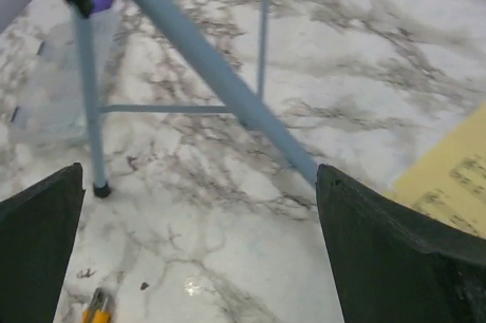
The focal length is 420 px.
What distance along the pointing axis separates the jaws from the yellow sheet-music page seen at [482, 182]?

~0.088 m

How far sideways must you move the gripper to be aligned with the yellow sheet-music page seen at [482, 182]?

0.214 m to the right

